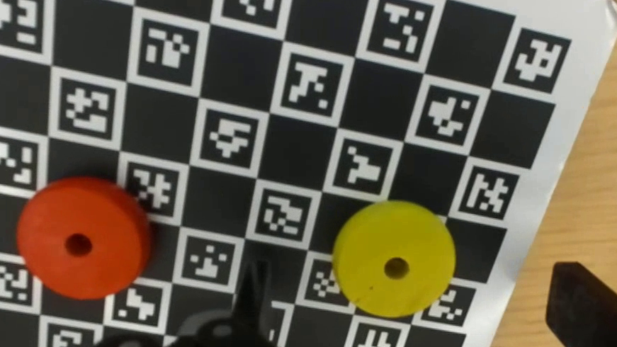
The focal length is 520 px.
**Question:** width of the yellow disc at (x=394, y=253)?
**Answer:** 3.6 cm

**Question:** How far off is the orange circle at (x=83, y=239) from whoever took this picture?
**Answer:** 15.5 cm

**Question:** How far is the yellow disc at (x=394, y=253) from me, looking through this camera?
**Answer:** 15.4 cm

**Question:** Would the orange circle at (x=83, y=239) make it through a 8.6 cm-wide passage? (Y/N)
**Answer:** Y

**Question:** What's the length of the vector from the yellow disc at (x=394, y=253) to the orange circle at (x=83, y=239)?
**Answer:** 9.3 cm

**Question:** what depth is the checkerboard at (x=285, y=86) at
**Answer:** 14.5 cm

